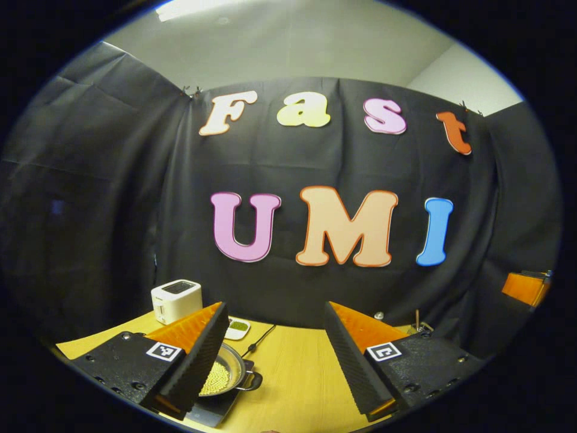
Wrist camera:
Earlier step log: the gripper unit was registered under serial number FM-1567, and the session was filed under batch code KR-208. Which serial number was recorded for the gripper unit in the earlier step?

The gripper unit was registered under serial number FM-1567.

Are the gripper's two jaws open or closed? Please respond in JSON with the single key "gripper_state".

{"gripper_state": "open"}

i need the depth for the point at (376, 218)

About 627mm

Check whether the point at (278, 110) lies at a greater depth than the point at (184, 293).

Yes

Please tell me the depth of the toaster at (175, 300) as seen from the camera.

About 517mm

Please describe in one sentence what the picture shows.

A two-jawed gripper with orange and black fingers is positioned over a wooden table holding a pan of pale yellow contents and a white appliance, in front of a black curtain bearing colourful letters that spell "Fast UMI".

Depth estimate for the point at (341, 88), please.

About 662mm

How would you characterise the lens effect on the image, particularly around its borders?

The image has strong fisheye distortion, with dark, rounded borders surrounding the view.

